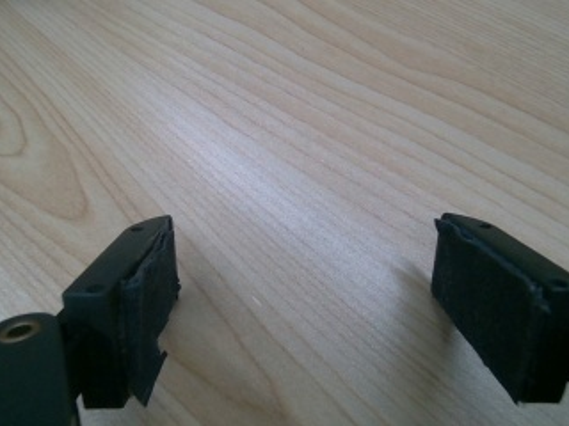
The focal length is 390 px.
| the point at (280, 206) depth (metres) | 0.120 |
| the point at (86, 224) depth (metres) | 0.114 |
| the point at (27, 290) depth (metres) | 0.103 |
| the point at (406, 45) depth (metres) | 0.159 |
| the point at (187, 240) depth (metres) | 0.113 |
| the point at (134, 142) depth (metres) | 0.130 |
